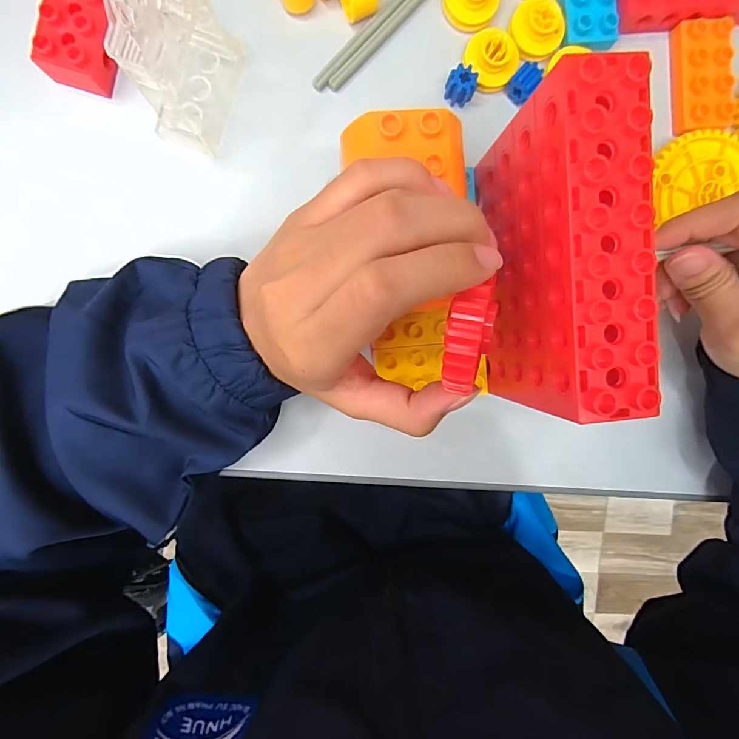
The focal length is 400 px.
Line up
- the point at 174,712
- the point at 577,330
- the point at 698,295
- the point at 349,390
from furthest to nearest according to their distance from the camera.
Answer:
1. the point at 174,712
2. the point at 698,295
3. the point at 349,390
4. the point at 577,330

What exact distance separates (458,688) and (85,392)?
246mm

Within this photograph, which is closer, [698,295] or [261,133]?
[698,295]

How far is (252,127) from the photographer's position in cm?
23.6

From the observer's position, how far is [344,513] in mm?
411

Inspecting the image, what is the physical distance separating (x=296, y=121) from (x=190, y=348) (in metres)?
0.154

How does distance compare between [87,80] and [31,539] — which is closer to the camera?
[31,539]

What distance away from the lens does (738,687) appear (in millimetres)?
226

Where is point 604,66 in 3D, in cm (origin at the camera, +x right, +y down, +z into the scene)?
(7.7, -9.9, 13.0)

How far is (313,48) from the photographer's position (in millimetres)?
236

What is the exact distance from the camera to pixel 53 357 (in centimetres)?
18.5

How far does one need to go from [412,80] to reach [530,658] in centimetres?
34.7

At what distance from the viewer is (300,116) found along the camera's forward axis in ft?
0.780

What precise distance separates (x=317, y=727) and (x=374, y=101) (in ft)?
1.127

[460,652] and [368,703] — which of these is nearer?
[368,703]

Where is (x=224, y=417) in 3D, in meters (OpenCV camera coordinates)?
(-0.071, 0.024, 0.196)

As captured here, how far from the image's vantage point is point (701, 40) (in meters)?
0.239

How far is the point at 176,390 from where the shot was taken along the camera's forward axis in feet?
0.610

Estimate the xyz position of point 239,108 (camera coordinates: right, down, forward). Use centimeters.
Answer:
(-7.6, -15.3, 23.4)

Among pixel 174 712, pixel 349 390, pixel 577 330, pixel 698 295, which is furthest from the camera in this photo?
pixel 174 712

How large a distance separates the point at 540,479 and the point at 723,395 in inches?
4.41

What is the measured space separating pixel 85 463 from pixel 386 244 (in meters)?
0.179

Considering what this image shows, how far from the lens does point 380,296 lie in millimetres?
106
